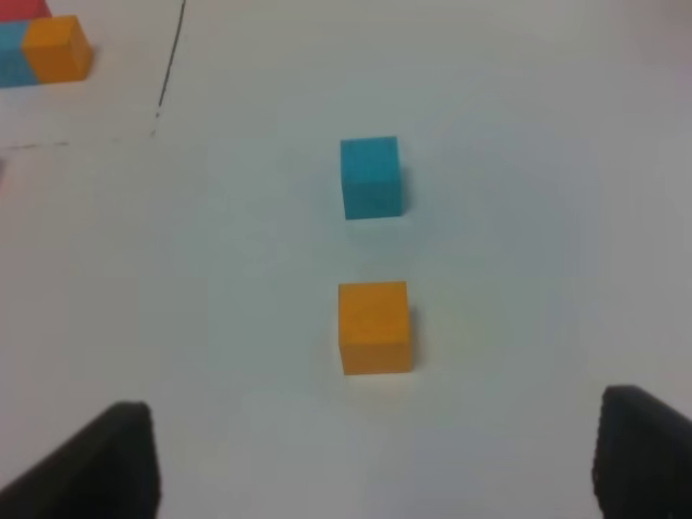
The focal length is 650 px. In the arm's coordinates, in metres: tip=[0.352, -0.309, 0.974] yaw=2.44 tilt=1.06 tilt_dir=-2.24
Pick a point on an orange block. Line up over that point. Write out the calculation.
Orange block: pixel (375, 328)
Going straight down, the gripper lands: below the image
Gap right in the image ≈ 0.003 m
Gap up in the image ≈ 0.147 m
Image right, in the arm's axes = (cos(yaw), sin(yaw)) = (cos(2.44), sin(2.44)) = (-0.764, 0.645)
Image up, in the arm's axes = (-sin(yaw), cos(yaw)) = (-0.645, -0.764)
Move = gap right × image right + gap up × image up = 0.003 × (-0.764, 0.645) + 0.147 × (-0.645, -0.764) = (-0.097, -0.110) m
Goal = tip + move = (0.352, -0.309) + (-0.097, -0.110) = (0.255, -0.419) m
Distance to move = √((-0.097)² + (-0.110)²) = 0.147 m
Lined up already (within 0.02 m)? 0.147 ≥ 0.02, so no
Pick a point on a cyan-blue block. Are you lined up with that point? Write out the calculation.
Cyan-blue block: pixel (371, 176)
Going straight down, the gripper lands: below the image
Gap right in the image ≈ 0.005 m
Gap up in the image ≈ 0.264 m
Image right, in the arm's axes = (cos(yaw), sin(yaw)) = (cos(2.44), sin(2.44)) = (-0.764, 0.645)
Image up, in the arm's axes = (-sin(yaw), cos(yaw)) = (-0.645, -0.764)
Move = gap right × image right + gap up × image up = 0.005 × (-0.764, 0.645) + 0.264 × (-0.645, -0.764) = (-0.174, -0.198) m
Goal = tip + move = (0.352, -0.309) + (-0.174, -0.198) = (0.178, -0.507) m
Distance to move = √((-0.174)² + (-0.198)²) = 0.264 m
Lined up (within 0.02 m)? 0.264 ≥ 0.02, so no
